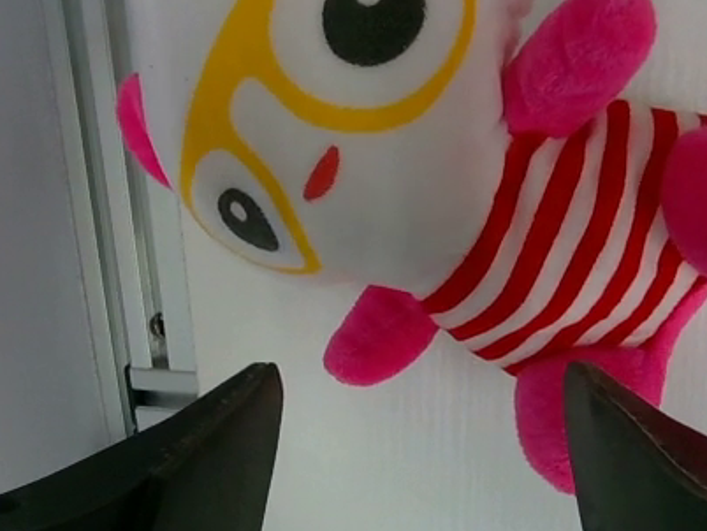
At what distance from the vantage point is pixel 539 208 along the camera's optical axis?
0.514ft

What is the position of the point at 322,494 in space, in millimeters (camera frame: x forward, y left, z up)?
(275, 12, -92)

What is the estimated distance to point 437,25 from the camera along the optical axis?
0.14 m

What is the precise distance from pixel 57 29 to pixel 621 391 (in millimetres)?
266

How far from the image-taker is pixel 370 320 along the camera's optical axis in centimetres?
19.6

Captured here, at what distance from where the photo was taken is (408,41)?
139 millimetres

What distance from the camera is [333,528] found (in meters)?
0.28

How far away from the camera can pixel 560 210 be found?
156 mm

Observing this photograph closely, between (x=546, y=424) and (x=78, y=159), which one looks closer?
(x=546, y=424)

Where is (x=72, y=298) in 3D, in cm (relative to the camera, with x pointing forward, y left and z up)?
(32.3, 12.7, -1.5)

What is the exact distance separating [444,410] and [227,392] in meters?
0.14

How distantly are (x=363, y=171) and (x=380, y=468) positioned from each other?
0.16 m

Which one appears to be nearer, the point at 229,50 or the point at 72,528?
the point at 72,528

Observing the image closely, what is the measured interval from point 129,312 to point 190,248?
0.06 m

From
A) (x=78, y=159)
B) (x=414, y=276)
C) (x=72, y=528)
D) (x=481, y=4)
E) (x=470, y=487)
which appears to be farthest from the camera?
(x=78, y=159)

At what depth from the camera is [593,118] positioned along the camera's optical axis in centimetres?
16.6

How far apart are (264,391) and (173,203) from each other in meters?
0.16

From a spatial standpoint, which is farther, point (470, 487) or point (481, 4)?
point (470, 487)

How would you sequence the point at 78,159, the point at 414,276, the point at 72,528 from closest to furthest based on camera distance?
the point at 72,528, the point at 414,276, the point at 78,159

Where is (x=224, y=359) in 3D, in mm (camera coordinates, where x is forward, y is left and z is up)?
(273, 50, -37)

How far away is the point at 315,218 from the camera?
0.15 m

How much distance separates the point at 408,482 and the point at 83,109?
0.20 m

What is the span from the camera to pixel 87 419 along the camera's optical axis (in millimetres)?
331
